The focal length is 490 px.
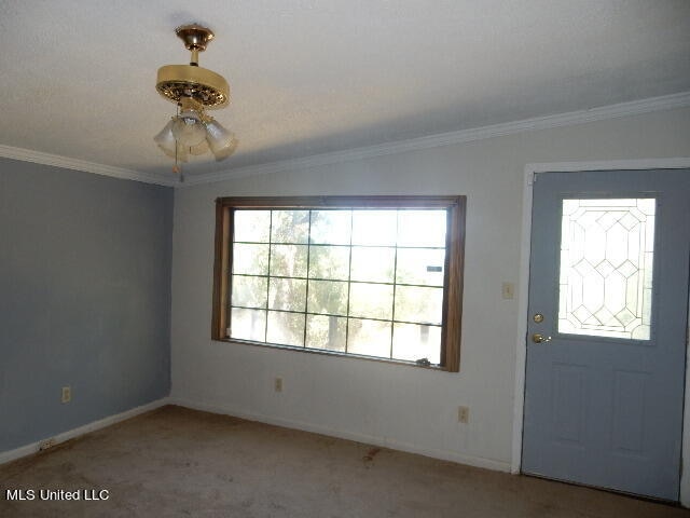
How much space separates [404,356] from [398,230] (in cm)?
93

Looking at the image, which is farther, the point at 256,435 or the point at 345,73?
the point at 256,435

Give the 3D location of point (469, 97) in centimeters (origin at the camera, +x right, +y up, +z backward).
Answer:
(67, 86, -264)

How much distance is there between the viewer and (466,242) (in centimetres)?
338

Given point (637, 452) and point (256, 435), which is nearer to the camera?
point (637, 452)

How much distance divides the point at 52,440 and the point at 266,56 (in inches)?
120

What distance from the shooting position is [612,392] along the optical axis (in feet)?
9.83

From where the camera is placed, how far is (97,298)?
3725mm

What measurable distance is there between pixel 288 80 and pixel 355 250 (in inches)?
68.8

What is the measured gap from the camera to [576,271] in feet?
10.1

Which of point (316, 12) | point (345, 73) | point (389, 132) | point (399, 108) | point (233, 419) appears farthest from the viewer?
point (233, 419)

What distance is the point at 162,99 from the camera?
238 cm

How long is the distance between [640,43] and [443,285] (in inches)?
73.7

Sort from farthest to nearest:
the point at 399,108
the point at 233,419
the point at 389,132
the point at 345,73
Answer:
the point at 233,419 > the point at 389,132 > the point at 399,108 > the point at 345,73

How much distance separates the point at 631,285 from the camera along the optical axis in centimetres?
295

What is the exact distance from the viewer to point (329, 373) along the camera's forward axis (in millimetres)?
3783

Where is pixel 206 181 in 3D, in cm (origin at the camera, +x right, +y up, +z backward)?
(-120, 66, -425)

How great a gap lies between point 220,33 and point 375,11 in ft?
1.83

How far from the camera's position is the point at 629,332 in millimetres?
2959

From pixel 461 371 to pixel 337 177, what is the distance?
168 cm

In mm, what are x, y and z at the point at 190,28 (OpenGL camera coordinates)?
(-529, 787, -1686)

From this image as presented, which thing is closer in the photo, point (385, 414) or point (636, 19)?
point (636, 19)

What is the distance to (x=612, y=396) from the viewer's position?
9.83ft
